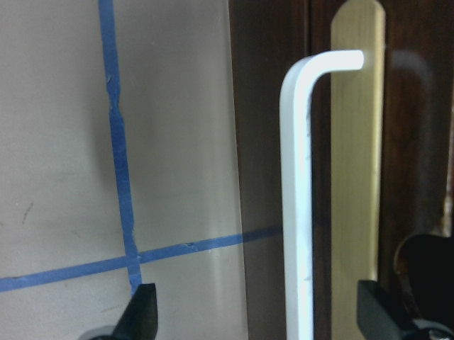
Prompt: Homework: in the wrist camera image, how far above or below the gripper axis is the brassy plate seen at x=357, y=177?
Response: The gripper-frame vertical offset from the gripper line to the brassy plate seen at x=357, y=177 comes out to 5.7 cm up.

Prompt: Sideways adjustment for the shut drawer seen at x=418, y=106?
Response: The left-right offset of the shut drawer seen at x=418, y=106 with respect to the end effector is 5.4 cm to the right.

Prompt: How far does the camera sit from the shut drawer seen at x=418, y=106?
Response: Along the camera's viewing axis, the shut drawer seen at x=418, y=106 is 11.5 cm out.

Prompt: How far is the brassy plate seen at x=357, y=177 displaced sideways from the gripper fingers?
Response: The left/right displacement of the brassy plate seen at x=357, y=177 relative to the tool tip is 4.3 cm to the right.

